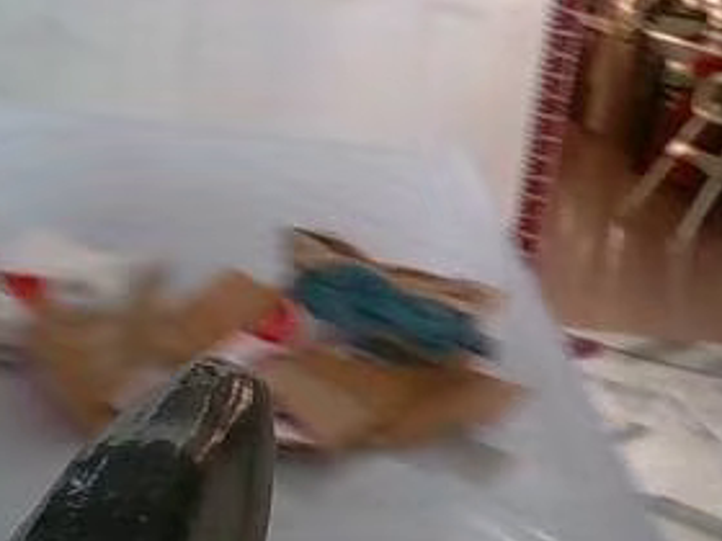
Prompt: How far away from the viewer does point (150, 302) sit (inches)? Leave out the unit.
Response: 19.9

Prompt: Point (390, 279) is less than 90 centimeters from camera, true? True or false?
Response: True.

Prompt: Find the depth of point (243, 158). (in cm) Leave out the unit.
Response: 91.3

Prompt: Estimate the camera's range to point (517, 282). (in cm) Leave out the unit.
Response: 67.0

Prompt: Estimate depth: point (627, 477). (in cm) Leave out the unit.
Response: 42.8

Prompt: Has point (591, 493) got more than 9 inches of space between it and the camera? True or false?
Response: True.

